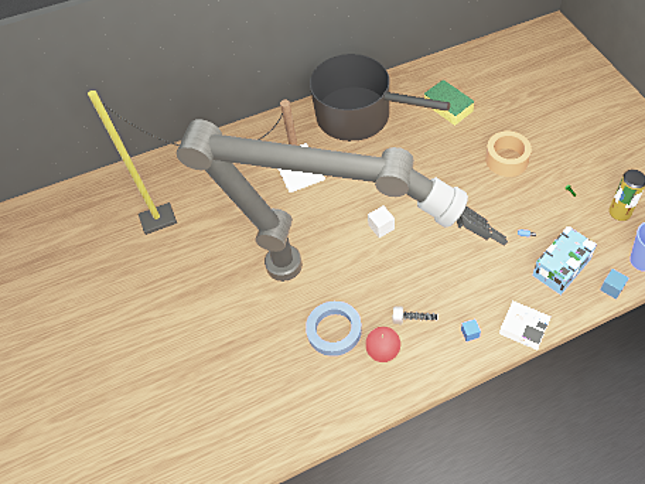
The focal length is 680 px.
What is the distance between the box at pixel (563, 259) and the surface at (507, 84), measured point to point?
(a) 0.2 meters
(b) 0.4 meters
(c) 0.6 meters
(d) 0.1 meters
Answer: c
What is the distance between the surface at (350, 142) and the sponge at pixel (456, 98), measured point to point? Roughly is fine.
Answer: 0.3 meters
What is the distance between the surface at (603, 249) and the surface at (541, 44), measured point to point?
(a) 1.0 meters
(b) 0.7 meters
Answer: b
What is the distance between the surface at (348, 68) and the surface at (511, 466), measured point to point?
(a) 0.8 meters
(b) 1.2 meters
(c) 1.8 meters
Answer: b
What's the depth of the box at pixel (563, 259) in this frame?
(a) 0.9 meters
(b) 1.4 meters
Answer: b
